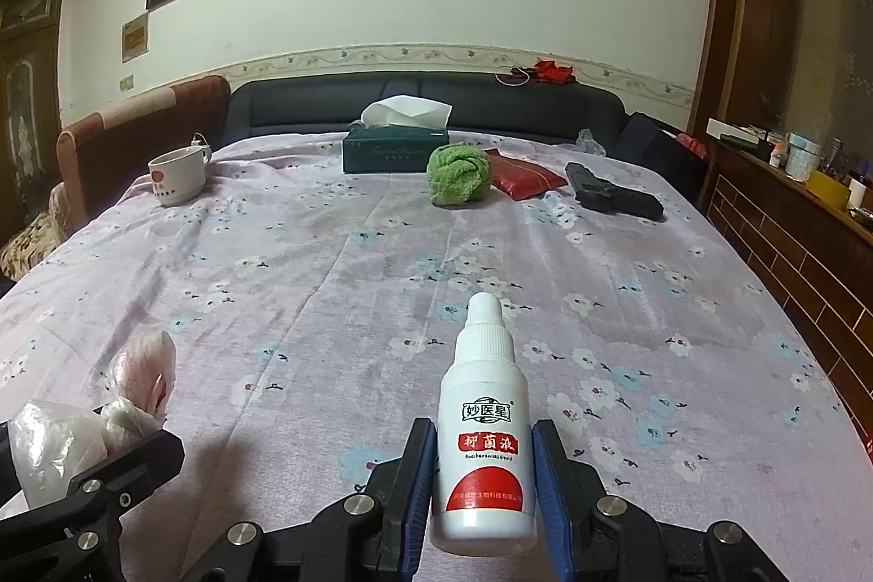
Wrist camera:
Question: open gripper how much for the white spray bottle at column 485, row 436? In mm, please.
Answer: 27

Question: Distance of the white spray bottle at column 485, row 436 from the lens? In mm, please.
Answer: 106

